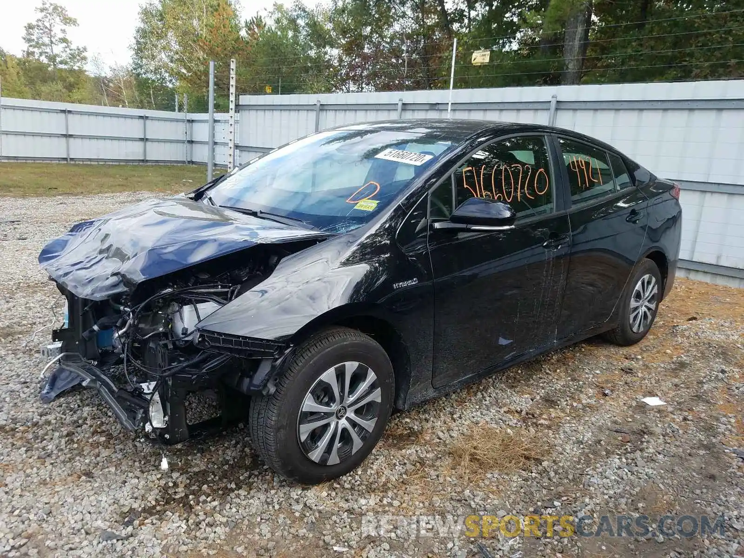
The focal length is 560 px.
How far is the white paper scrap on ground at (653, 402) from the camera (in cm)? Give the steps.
Endpoints: (642, 401), (663, 401)
True size ≈ 14.4 cm
Size in pixels = 663 - 642 = 21 px
Distance from the camera = focal length × true size / size in pixels = 560 × 14.4 / 21 = 384.0 cm
